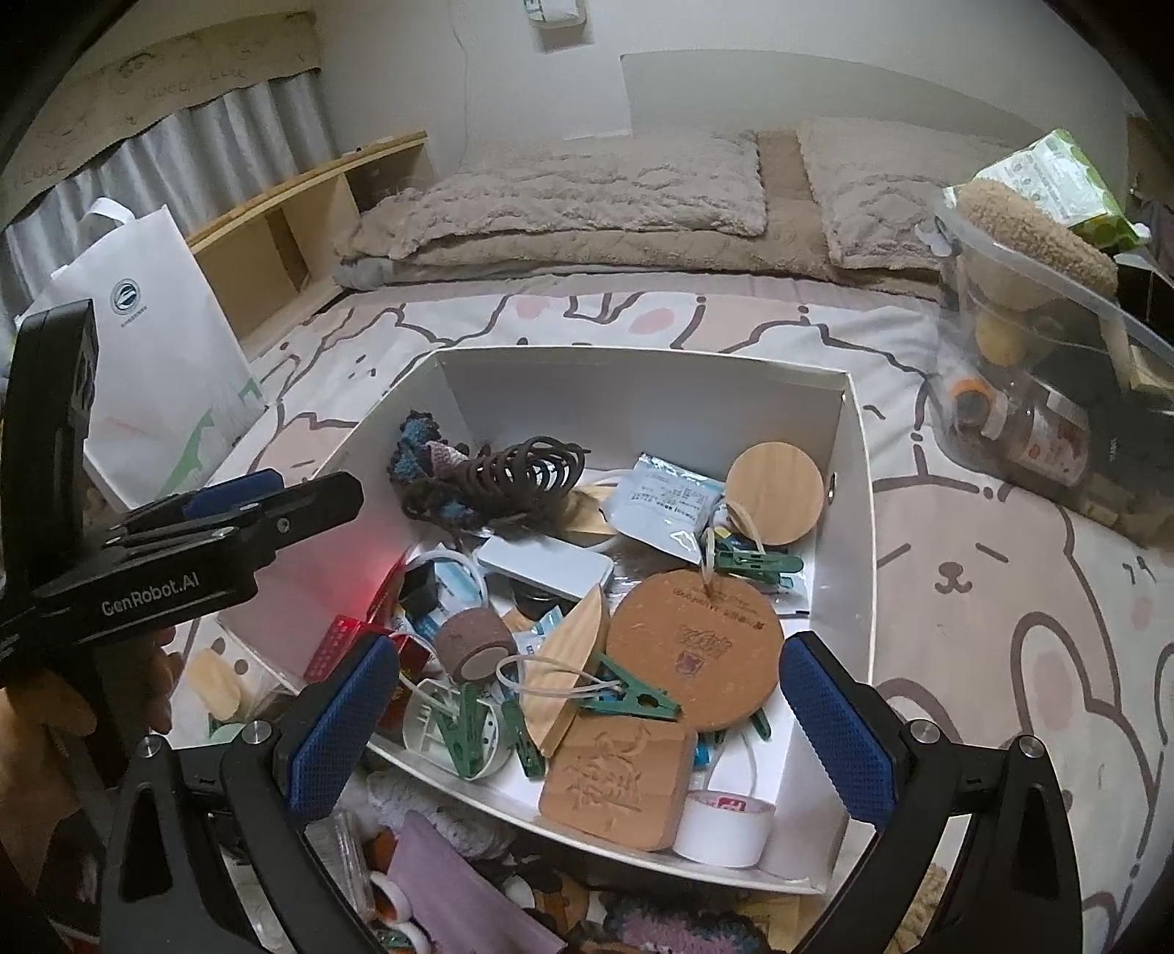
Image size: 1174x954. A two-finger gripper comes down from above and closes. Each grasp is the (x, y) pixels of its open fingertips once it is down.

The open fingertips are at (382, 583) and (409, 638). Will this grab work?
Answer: No

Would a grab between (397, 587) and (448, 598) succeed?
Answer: Yes

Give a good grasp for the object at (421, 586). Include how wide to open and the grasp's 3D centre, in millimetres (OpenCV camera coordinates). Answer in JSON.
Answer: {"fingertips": [[379, 613], [466, 566]], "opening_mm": 68, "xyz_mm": [-110, 55, 277]}

